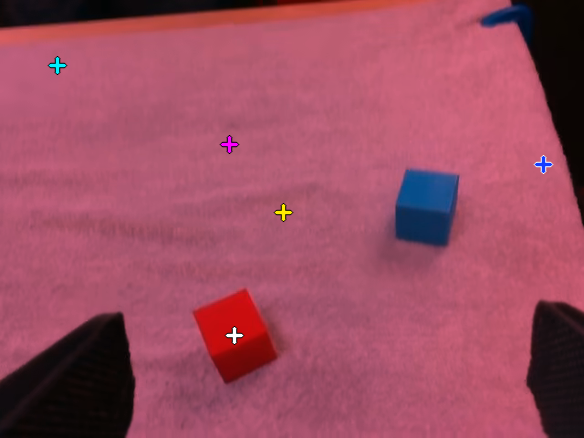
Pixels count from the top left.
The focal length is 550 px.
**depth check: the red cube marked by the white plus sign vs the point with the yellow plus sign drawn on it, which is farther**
point with the yellow plus sign drawn on it

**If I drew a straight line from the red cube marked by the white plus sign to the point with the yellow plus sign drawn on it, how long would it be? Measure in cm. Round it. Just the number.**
14

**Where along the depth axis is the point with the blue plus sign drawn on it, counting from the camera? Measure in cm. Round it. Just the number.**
46

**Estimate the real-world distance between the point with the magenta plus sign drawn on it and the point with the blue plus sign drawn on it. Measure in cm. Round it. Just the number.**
28

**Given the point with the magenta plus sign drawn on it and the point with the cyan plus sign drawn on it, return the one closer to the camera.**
point with the magenta plus sign drawn on it

